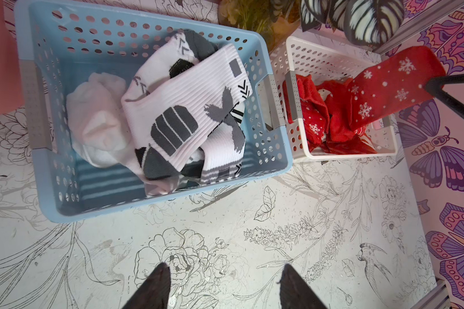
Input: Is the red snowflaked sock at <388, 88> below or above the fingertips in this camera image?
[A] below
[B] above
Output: B
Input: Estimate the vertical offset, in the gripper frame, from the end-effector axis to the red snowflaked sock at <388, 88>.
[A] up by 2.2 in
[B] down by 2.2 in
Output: A
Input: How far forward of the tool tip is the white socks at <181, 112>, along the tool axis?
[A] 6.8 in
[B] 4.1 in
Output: A
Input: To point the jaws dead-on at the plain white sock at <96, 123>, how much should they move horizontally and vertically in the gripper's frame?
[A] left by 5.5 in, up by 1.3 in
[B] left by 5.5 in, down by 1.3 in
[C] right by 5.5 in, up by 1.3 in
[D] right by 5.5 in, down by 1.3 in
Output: A
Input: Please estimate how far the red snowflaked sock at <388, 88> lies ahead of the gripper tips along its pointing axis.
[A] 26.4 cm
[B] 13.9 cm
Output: A
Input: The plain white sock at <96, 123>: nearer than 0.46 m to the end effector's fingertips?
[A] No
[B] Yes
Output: B
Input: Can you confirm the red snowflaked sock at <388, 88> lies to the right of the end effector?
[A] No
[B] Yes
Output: B
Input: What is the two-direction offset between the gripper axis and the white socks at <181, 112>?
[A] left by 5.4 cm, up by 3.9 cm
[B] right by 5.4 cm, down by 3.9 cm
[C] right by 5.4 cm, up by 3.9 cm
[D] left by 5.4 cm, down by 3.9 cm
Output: A
